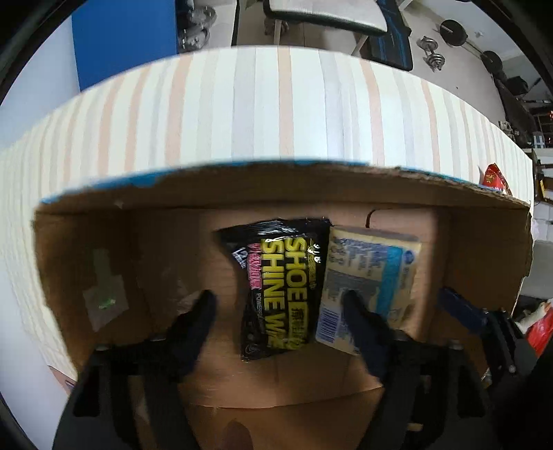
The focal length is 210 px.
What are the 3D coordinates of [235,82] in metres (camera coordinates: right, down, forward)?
(-0.037, -0.126, 0.140)

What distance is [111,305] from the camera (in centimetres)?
10.7

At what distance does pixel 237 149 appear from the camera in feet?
0.496

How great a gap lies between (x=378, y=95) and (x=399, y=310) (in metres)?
0.187

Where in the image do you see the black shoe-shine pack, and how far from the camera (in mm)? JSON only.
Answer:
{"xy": [282, 287], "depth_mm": 144}

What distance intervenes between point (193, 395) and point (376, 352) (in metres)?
0.222

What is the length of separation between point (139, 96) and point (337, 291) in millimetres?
236

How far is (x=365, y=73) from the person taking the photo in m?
0.147

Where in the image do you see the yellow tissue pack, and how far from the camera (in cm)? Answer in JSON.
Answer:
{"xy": [372, 273], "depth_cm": 12.7}

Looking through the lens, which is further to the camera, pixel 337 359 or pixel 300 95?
pixel 337 359

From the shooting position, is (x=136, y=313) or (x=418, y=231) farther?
(x=418, y=231)

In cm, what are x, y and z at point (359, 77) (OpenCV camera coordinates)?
(7.5, -14.6, 14.7)

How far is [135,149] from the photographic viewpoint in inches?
5.54

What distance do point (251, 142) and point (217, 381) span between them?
23.4cm

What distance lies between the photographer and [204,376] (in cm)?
17.7

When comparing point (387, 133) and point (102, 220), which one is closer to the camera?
point (102, 220)

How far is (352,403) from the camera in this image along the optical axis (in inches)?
7.22

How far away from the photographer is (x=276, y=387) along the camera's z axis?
0.188 m

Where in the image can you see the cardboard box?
[484, 249]

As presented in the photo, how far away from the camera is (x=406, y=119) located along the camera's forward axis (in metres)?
0.158
